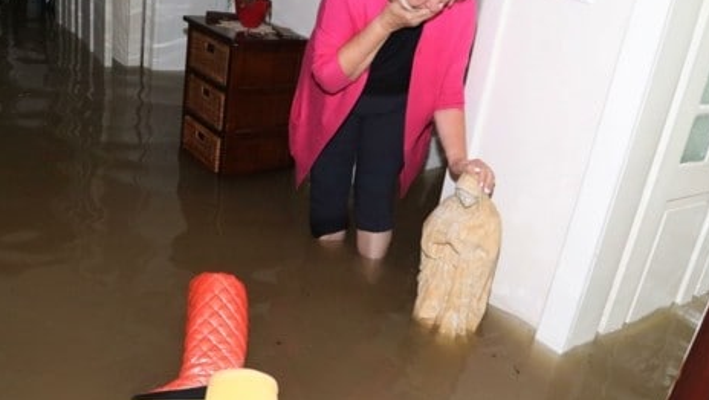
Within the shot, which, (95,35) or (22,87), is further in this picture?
(95,35)

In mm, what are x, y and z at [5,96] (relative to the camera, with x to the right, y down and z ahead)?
(-1906, -564, 3436)

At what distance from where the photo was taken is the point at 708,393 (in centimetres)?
159

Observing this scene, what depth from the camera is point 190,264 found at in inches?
86.2

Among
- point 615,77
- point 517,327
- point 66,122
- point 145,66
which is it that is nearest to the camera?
point 615,77

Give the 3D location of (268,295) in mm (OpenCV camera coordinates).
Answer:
(-284, 314, 2098)

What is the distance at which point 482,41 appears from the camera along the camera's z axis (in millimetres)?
2052

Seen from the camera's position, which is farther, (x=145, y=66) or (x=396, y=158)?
(x=145, y=66)

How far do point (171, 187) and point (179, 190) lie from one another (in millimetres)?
42

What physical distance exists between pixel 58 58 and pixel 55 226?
99.5 inches

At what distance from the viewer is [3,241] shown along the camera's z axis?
2.13 metres

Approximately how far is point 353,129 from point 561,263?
0.84m

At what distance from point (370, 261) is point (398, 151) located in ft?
1.43

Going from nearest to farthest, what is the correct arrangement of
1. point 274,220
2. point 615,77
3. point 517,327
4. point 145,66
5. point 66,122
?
point 615,77, point 517,327, point 274,220, point 66,122, point 145,66

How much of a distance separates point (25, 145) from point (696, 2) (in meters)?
2.71

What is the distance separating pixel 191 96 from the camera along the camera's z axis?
301 centimetres

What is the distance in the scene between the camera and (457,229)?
74.7 inches

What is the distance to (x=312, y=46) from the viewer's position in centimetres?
202

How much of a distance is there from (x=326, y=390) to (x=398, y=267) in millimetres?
784

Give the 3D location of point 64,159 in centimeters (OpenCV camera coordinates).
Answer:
(-129, -18, 281)

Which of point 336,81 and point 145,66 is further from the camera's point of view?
point 145,66

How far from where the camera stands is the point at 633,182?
1818 mm

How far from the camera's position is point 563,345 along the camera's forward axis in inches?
78.8
